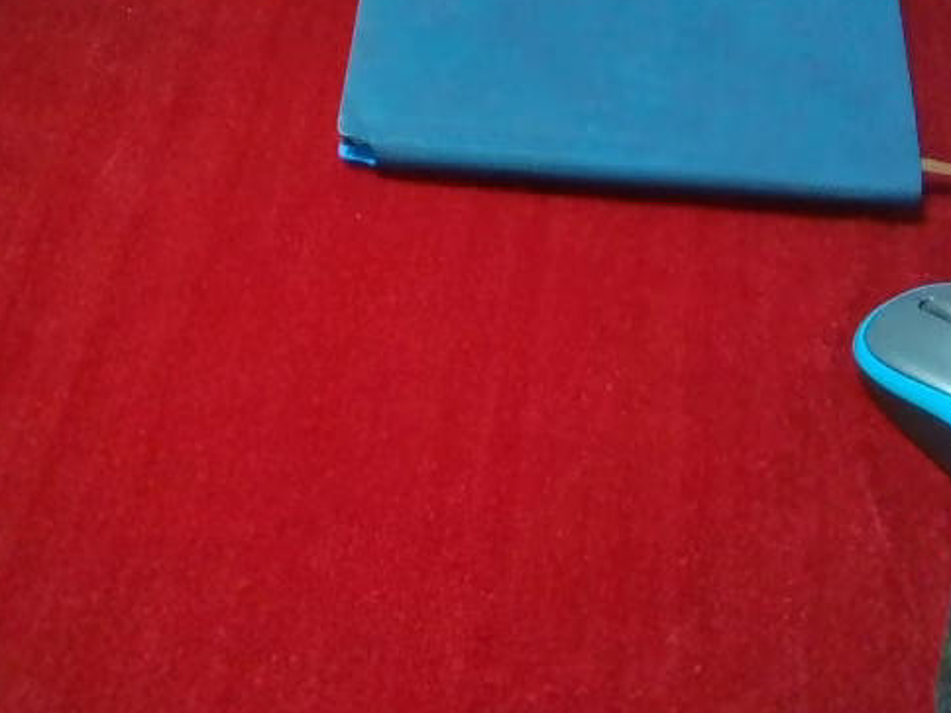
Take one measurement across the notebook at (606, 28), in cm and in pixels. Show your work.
True size ≈ 21.0 cm
Edge pixels: (358, 11), (905, 50)
Size in pixels = √((905 − 358)² + (50 − 11)²) = 548 px
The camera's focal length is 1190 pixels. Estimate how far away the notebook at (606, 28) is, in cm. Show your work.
Depth = focal length × true size ÷ size in pixels = 1190 × 21.0 ÷ 548 = 45.6 cm
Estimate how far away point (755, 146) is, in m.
0.436
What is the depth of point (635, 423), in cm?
39.5
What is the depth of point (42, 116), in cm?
46.4
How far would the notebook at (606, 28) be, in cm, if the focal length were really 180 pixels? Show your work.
Depth = focal length × true size ÷ size in pixels = 180 × 21.0 ÷ 548 = 6.9 cm
